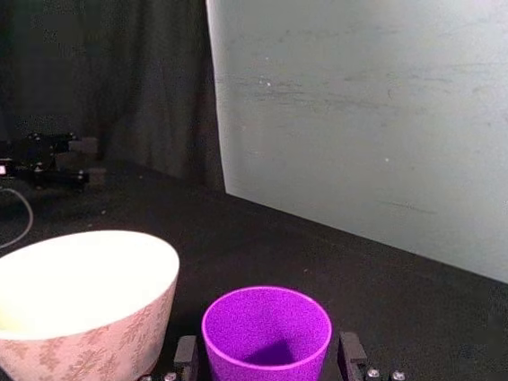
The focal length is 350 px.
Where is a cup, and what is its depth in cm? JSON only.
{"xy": [267, 344], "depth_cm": 22.0}
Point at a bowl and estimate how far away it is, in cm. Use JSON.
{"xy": [74, 350], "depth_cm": 18.1}
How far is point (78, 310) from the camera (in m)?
0.287
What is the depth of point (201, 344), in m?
0.282
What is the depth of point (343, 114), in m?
0.748
